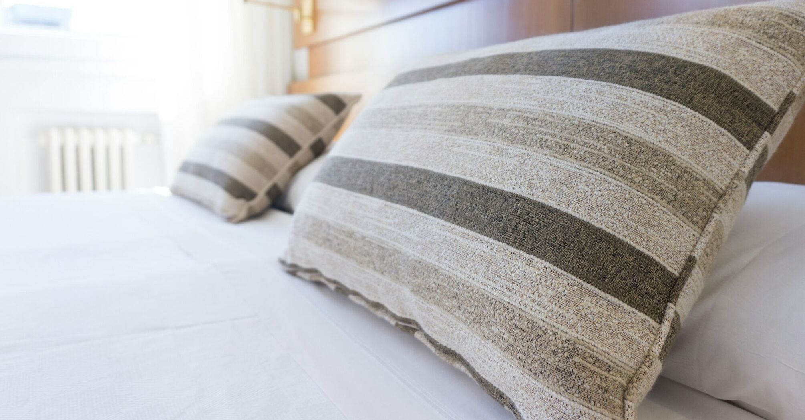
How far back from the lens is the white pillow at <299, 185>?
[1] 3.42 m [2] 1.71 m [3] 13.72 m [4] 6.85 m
2

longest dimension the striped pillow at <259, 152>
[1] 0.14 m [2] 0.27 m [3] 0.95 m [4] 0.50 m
4

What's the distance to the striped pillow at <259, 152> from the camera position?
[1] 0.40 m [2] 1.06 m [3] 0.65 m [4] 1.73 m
4

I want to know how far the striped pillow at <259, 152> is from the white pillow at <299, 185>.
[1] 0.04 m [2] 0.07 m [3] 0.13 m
3

